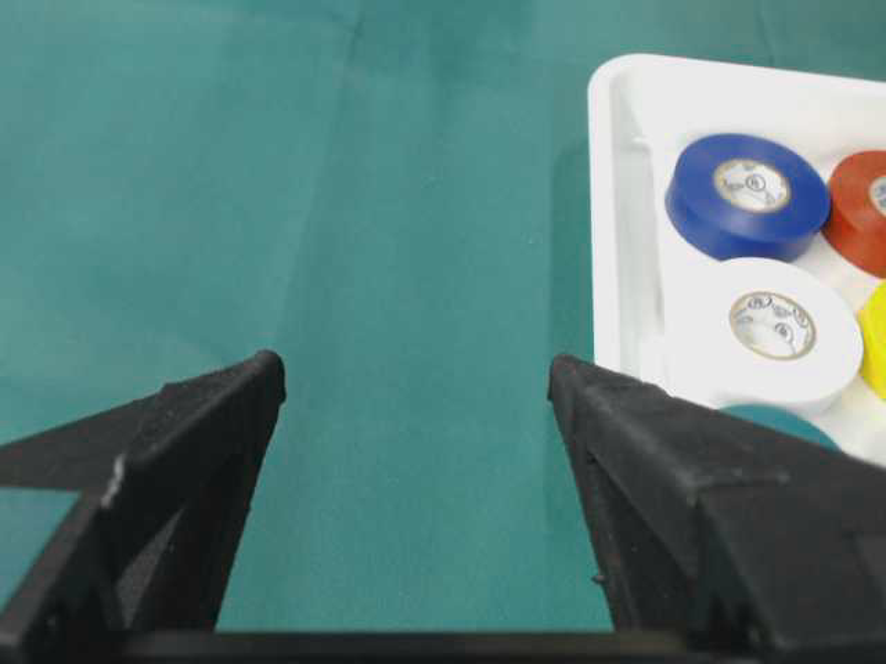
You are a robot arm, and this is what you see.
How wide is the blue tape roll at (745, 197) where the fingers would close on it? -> about 76 mm
